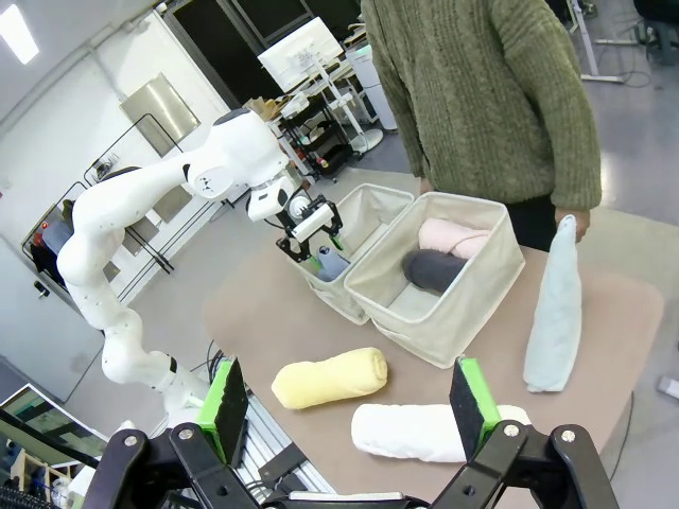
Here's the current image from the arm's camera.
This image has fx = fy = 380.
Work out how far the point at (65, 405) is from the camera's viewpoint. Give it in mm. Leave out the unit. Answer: 3439
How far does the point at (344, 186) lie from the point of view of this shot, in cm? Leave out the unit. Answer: 326.3
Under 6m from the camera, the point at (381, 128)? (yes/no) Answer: Yes
